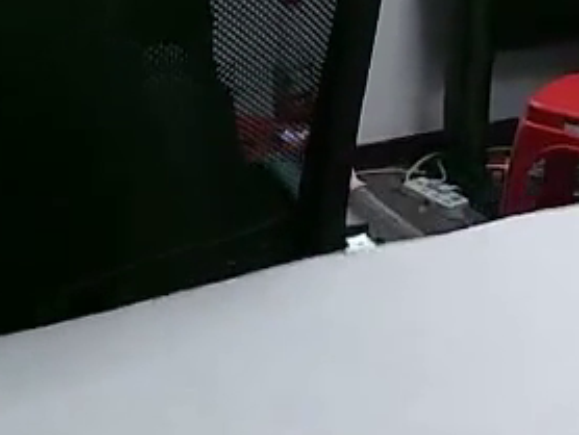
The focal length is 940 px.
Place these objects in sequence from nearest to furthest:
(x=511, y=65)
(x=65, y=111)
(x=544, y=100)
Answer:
(x=65, y=111)
(x=544, y=100)
(x=511, y=65)

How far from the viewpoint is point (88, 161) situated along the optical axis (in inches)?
22.47

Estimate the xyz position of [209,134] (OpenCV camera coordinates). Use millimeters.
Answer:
(-48, -51, 594)

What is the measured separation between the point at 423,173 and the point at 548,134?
1.628ft

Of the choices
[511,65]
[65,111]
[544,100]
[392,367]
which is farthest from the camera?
[511,65]

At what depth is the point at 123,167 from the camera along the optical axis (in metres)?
0.581

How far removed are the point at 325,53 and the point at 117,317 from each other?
210 millimetres

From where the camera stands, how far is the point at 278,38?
1.876ft

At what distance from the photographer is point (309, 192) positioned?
0.640 metres

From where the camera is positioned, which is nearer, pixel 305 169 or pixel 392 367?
pixel 392 367

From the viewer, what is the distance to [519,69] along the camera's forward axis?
222.1 cm

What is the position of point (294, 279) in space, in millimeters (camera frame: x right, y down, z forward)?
(3, 35, 531)

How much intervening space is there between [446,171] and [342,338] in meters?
1.838

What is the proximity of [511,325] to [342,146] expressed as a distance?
0.200 metres

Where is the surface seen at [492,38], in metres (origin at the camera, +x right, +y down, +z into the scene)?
(0.458, -0.405, 2.126)

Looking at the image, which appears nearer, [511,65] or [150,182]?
[150,182]

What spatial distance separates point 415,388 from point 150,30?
0.819 feet

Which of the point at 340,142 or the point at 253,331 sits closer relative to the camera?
the point at 253,331

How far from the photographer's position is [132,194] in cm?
59.2

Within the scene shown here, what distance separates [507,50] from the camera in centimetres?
216.7

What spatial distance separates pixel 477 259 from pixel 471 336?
0.286ft

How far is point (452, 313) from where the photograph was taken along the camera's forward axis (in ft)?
1.609

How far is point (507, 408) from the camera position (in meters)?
0.412
